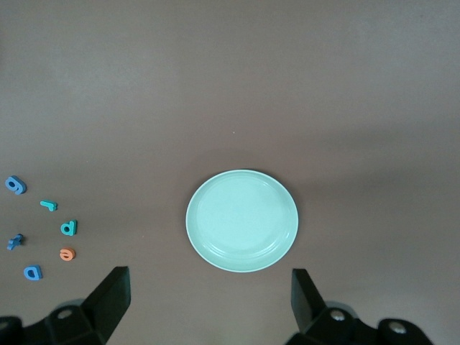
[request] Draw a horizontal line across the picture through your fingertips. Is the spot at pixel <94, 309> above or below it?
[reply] In the picture, the spot at pixel <94, 309> is below the fingertips.
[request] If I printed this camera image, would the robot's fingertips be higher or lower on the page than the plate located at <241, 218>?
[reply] In the camera image, the robot's fingertips appear lower than the plate located at <241, 218>.
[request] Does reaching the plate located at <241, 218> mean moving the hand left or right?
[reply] That's right.
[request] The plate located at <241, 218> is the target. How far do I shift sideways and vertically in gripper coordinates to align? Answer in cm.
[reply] It's 3.2 centimetres to the right and 6.3 centimetres down.
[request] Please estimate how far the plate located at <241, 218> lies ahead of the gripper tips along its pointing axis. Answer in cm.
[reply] Roughly 34.0 centimetres.
